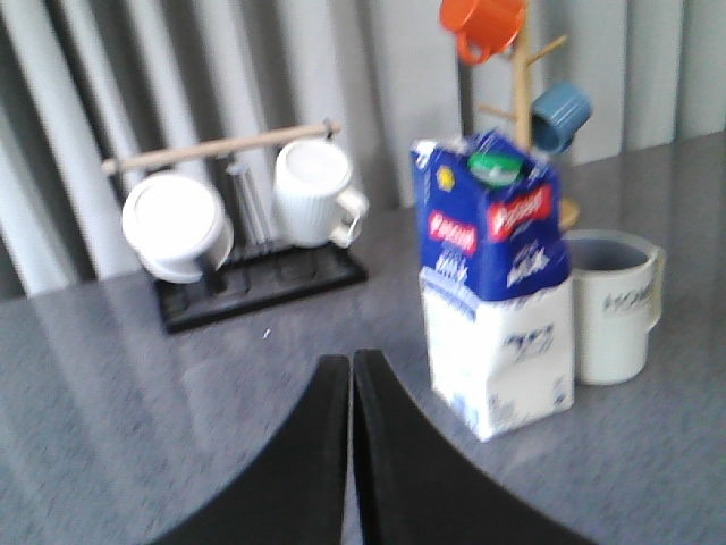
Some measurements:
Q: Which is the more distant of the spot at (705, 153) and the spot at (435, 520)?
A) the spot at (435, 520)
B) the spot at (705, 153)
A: B)
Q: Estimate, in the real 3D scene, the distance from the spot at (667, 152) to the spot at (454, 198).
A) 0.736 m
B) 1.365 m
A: A)
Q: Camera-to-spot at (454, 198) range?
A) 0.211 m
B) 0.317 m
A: B)
